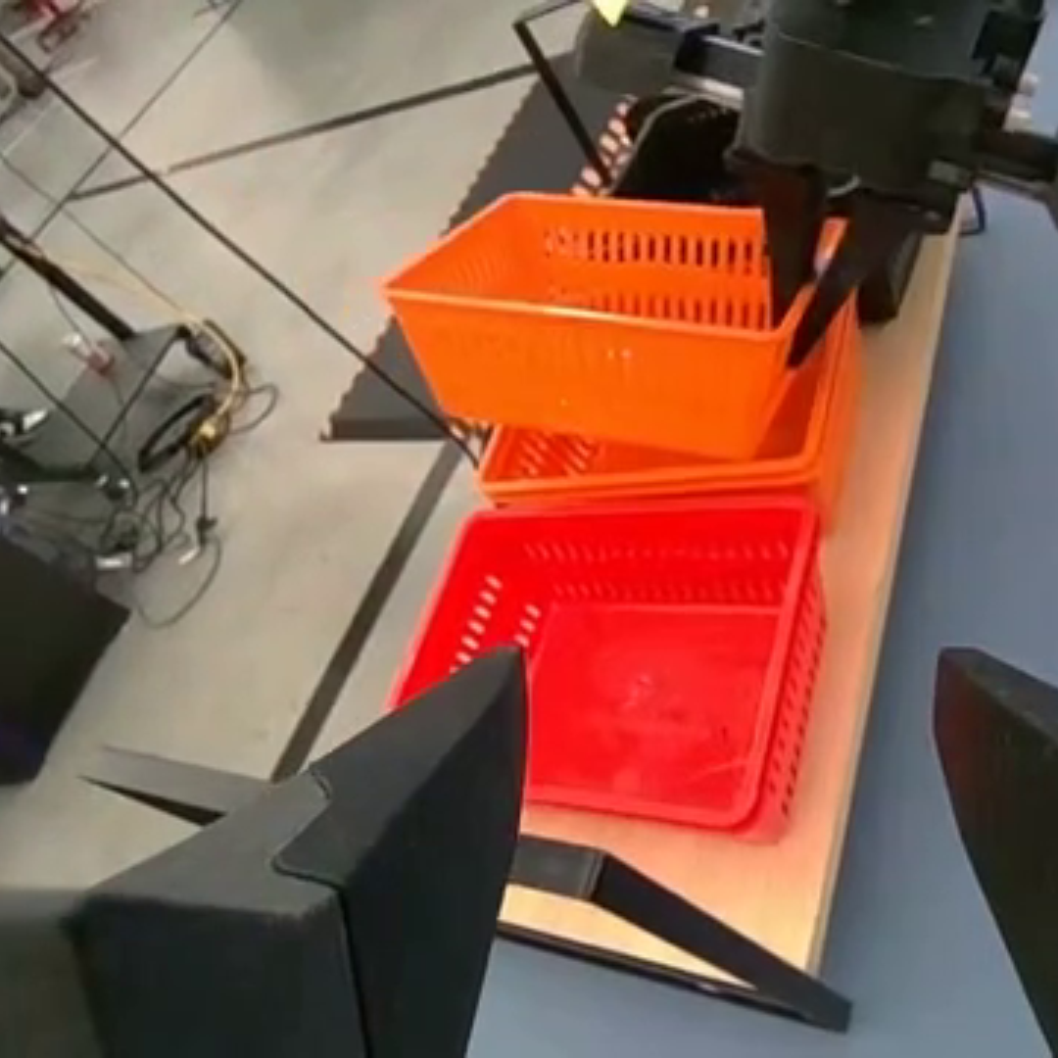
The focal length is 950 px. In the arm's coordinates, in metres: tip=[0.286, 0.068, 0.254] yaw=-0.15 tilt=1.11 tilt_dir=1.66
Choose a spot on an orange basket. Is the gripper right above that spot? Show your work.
Orange basket: pixel (683, 471)
Where the gripper would land: below the picture
Gap right in the picture ≈ -0.063 m
Gap up in the picture ≈ 0.189 m
Picture right, in the arm's axes = (cos(yaw), sin(yaw)) = (cos(-0.15), sin(-0.15)) = (0.989, -0.149)
Picture up, in the arm's axes = (-sin(yaw), cos(yaw)) = (0.149, 0.989)
Move = gap right * picture right + gap up * picture up = -0.063 * (0.989, -0.149) + 0.189 * (0.149, 0.989) = (-0.034, 0.196) m
Goal = tip + move = (0.286, 0.068) + (-0.034, 0.196) = (0.252, 0.264) m
Distance to move = sqrt((-0.034)^2 + 0.196^2) = 0.199 m
Lined up (within 0.02 m)? 0.199 >= 0.02, so no
